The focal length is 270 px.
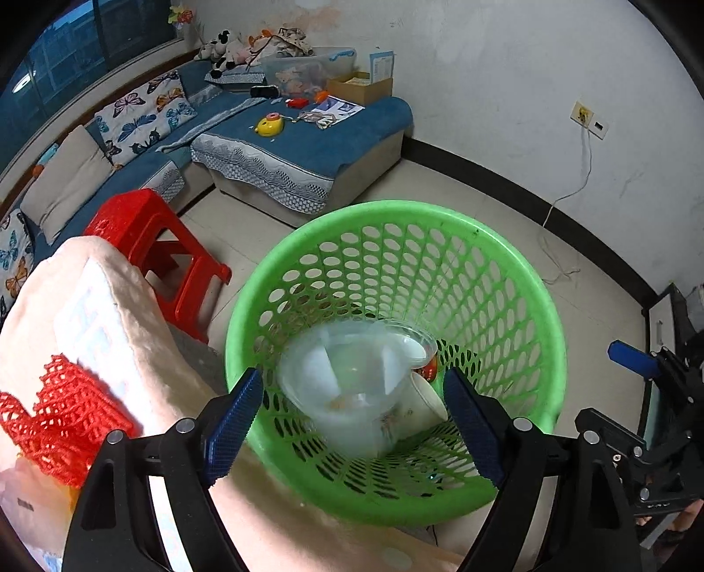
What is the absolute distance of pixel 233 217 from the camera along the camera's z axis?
114.2 centimetres

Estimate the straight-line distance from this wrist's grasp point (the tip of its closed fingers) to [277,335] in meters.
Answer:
0.129

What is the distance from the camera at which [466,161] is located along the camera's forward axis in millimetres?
1133

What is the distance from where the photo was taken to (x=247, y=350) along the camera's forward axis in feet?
0.609

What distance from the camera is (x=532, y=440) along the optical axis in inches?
2.38

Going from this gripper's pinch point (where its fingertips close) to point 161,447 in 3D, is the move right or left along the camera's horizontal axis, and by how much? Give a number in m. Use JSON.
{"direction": "left", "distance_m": 0.056}

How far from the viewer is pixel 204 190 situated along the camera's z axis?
1.204 m

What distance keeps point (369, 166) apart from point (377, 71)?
0.481 m

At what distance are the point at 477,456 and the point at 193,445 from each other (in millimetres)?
91

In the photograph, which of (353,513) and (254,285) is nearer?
(353,513)

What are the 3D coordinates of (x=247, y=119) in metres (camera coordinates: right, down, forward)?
(-0.465, -0.809, 0.961)

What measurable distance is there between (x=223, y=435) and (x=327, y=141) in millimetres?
958

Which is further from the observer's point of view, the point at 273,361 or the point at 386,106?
the point at 386,106

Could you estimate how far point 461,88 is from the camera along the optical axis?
84.3 cm

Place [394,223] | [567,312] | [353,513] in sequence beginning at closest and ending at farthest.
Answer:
[353,513] → [394,223] → [567,312]

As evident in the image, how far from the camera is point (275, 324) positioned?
233 mm

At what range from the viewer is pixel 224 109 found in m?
1.108

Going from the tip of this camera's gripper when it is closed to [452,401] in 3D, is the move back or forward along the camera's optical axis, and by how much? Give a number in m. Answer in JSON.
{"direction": "back", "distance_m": 0.030}

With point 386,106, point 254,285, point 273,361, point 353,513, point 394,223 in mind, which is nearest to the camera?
point 353,513

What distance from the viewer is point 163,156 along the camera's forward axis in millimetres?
920

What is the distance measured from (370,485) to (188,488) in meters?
0.160

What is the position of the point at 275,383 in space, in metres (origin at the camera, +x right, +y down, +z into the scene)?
(-0.066, 0.074, 0.224)

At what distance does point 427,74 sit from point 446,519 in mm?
1407

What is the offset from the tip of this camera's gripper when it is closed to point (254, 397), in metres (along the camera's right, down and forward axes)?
(-0.040, 0.006, -0.028)

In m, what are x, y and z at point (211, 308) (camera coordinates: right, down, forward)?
(-0.521, 0.035, 0.916)

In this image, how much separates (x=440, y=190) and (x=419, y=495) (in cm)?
130.5

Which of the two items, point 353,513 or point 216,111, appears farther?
point 216,111
